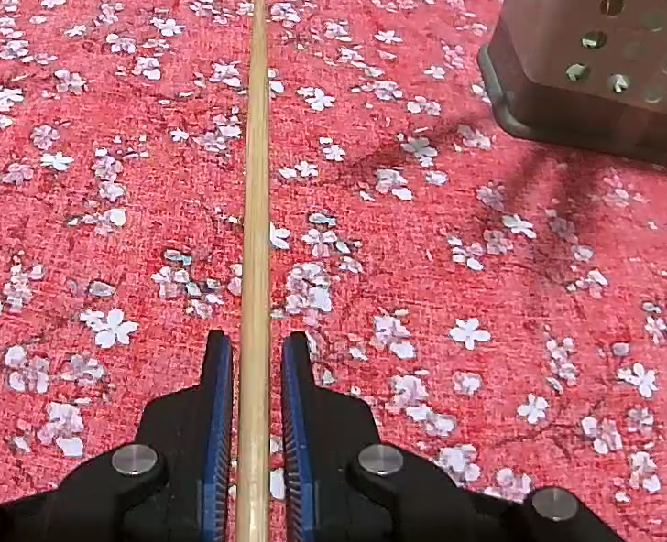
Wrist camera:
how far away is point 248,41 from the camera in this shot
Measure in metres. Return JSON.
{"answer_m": 0.202}
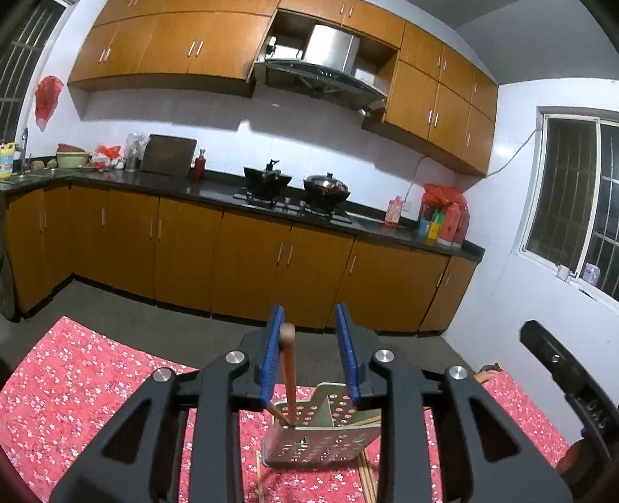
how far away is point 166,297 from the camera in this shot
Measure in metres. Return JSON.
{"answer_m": 1.322}
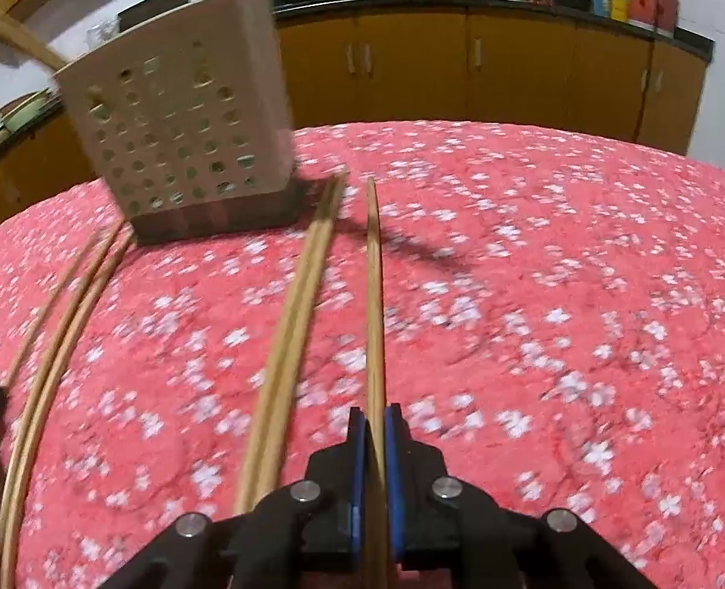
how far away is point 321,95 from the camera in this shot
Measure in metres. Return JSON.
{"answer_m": 1.189}
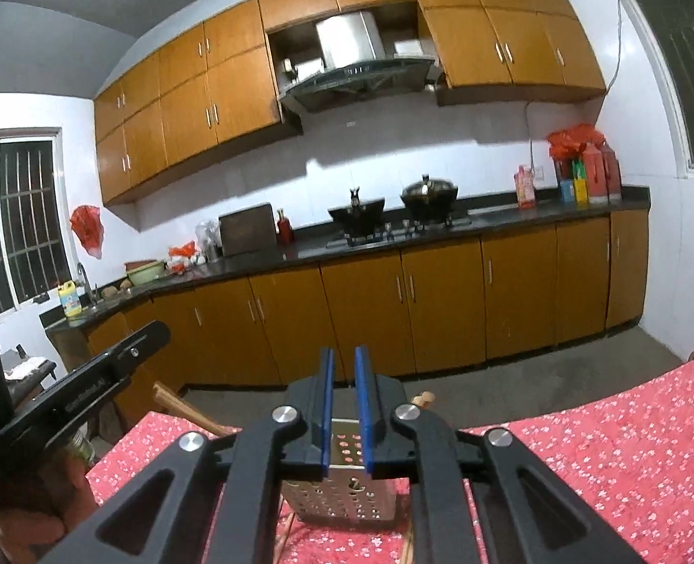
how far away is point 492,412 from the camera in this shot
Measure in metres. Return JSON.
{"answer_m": 1.135}
